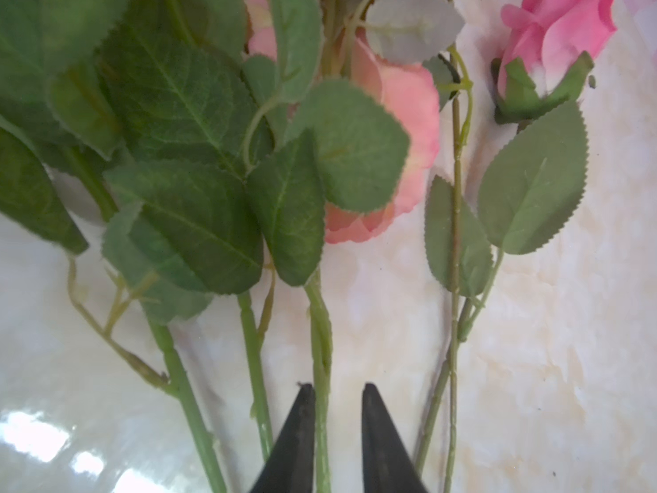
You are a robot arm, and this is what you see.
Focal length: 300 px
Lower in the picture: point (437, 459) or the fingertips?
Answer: Point (437, 459)
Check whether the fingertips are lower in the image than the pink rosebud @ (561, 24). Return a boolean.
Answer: True
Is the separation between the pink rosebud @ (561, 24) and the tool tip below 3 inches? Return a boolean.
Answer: False
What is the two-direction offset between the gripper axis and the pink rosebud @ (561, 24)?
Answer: Right 4.1 inches, up 4.2 inches
